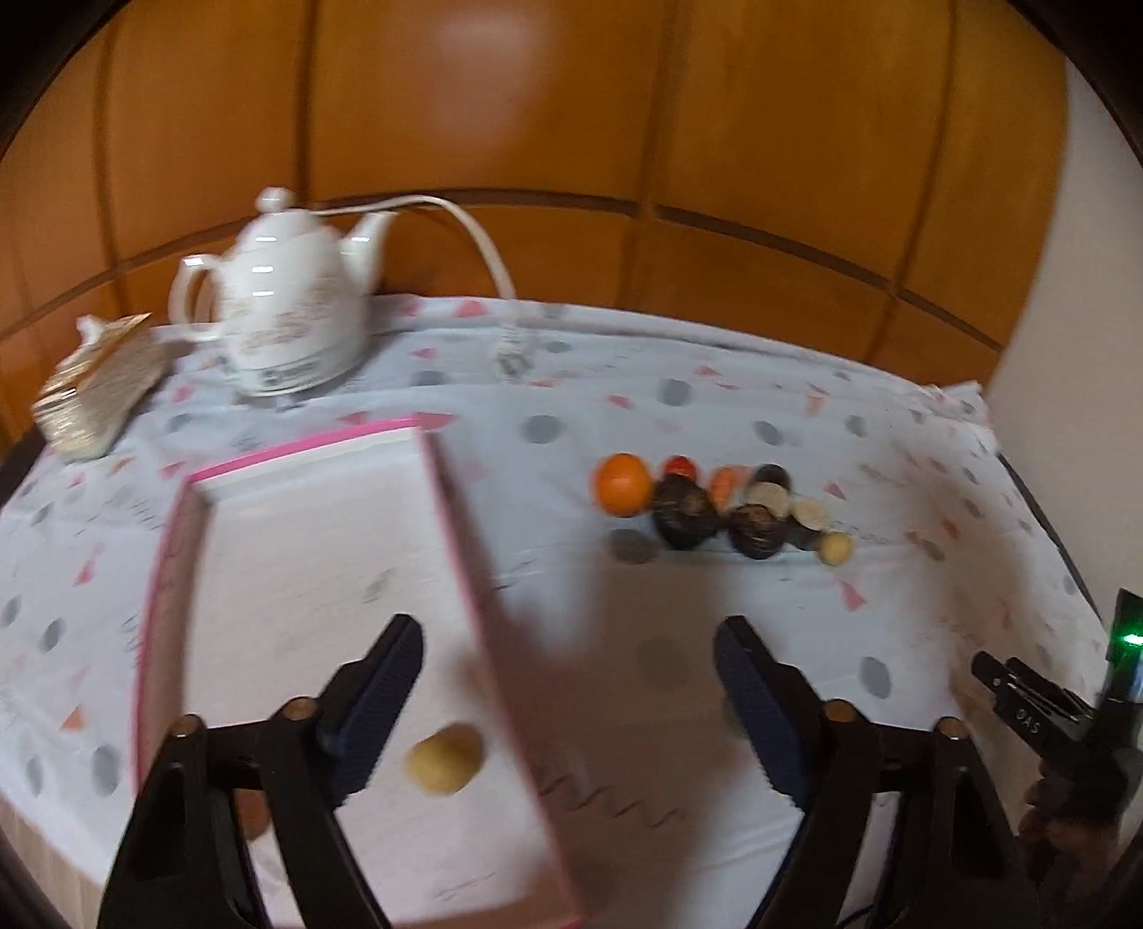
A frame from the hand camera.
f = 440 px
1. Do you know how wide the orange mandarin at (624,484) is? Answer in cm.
3.7
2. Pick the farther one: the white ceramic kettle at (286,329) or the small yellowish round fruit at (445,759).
white ceramic kettle
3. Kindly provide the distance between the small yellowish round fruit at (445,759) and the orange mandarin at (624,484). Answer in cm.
17.7
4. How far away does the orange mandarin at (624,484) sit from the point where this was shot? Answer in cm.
25.8
